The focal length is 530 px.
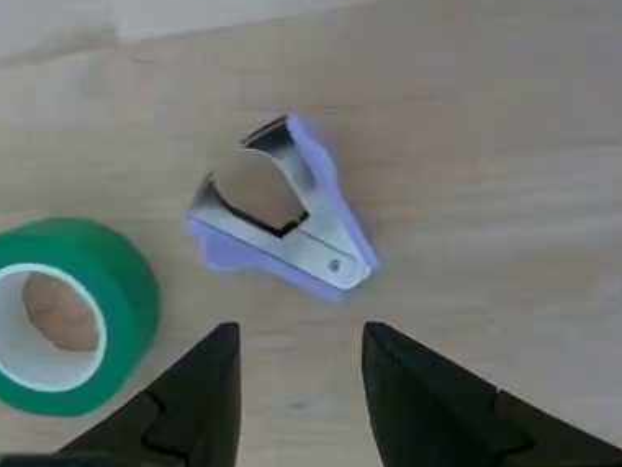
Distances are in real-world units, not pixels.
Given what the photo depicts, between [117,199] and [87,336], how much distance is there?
2.10 inches

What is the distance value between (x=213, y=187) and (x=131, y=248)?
3.6cm

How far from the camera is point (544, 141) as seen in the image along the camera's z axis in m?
0.159

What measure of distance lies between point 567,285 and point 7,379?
178 millimetres

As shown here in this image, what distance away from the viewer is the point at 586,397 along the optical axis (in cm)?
17.7

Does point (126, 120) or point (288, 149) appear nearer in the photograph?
point (288, 149)

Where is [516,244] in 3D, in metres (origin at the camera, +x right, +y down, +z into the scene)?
(0.061, 0.004, 0.166)

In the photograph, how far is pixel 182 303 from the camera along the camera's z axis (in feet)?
0.585

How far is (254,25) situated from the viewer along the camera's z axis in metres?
0.155

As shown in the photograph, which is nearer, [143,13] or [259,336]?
[143,13]

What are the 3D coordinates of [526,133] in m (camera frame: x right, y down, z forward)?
(0.060, -0.028, 0.158)

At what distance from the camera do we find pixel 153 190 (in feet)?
0.555

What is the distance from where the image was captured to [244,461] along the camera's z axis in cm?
19.2

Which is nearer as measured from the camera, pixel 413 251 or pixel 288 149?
pixel 288 149

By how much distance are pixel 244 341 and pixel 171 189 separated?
57 mm

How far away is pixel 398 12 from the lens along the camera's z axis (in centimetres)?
15.2

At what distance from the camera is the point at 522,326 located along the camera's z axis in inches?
6.80

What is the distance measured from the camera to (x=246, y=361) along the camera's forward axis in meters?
0.182

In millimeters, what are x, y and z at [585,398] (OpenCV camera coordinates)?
(87, 53, 177)

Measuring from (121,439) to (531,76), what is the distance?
0.469ft
